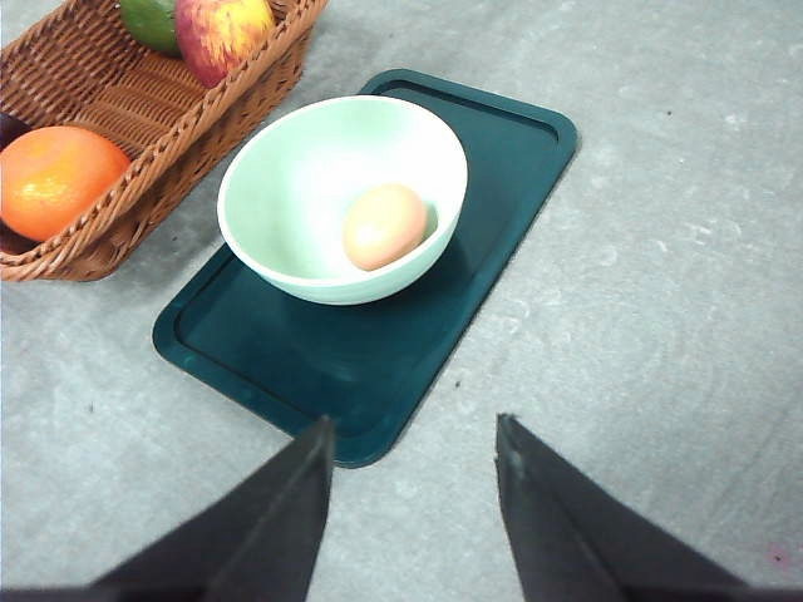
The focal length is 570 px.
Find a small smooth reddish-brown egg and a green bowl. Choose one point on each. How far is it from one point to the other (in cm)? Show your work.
Small smooth reddish-brown egg: pixel (385, 220), depth ~ 31.4 cm
Green bowl: pixel (294, 181), depth ~ 34.0 cm
Difference in the image plane ~ 6.2 cm
Depth difference = 34.0 - 31.4 = 2.6 cm
Distance = sqrt(difference in the image plane**2 + depth difference**2) = sqrt(6.2**2 + 2.6**2) = 6.7 cm
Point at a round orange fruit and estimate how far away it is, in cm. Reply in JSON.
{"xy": [57, 168], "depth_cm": 32.6}
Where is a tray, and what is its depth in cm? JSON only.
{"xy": [291, 358], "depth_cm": 31.8}
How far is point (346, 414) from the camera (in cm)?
29.7
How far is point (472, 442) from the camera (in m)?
0.285
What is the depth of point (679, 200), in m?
0.345
